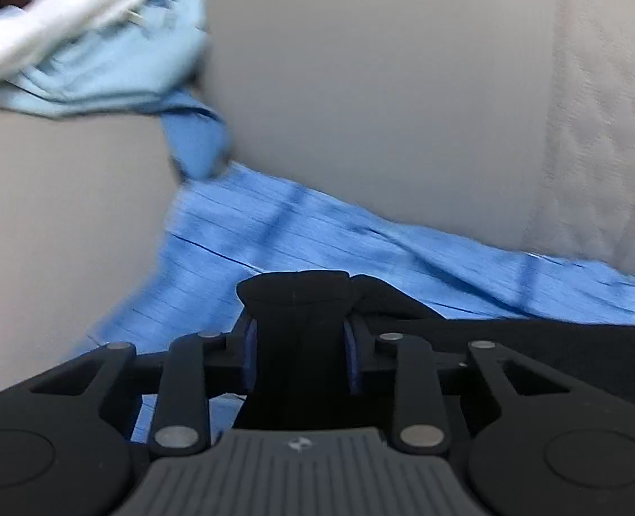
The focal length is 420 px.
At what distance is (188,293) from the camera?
0.971ft

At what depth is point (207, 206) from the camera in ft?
1.017

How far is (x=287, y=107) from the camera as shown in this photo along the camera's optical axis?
0.333 m

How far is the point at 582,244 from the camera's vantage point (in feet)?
0.912

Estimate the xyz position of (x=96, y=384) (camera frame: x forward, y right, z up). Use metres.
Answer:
(0.070, -0.041, -0.025)

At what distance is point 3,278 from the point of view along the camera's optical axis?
216 mm

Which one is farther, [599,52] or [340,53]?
[340,53]

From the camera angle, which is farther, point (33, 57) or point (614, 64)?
point (33, 57)

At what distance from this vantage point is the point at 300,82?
0.321 meters

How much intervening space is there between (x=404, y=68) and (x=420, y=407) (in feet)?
0.910

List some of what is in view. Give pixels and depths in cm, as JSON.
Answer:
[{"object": "blue checked cloth", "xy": [250, 239], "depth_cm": 32.0}, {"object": "pants", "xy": [301, 301], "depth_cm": 14.5}]

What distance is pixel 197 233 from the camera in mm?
310

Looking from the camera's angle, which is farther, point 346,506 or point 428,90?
point 428,90

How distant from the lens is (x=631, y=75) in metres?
0.218

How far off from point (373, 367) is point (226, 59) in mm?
343

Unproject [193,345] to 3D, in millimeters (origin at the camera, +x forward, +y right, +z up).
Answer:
(90, -27, -20)

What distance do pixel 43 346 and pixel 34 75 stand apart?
0.710ft

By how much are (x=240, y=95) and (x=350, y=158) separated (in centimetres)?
11.8
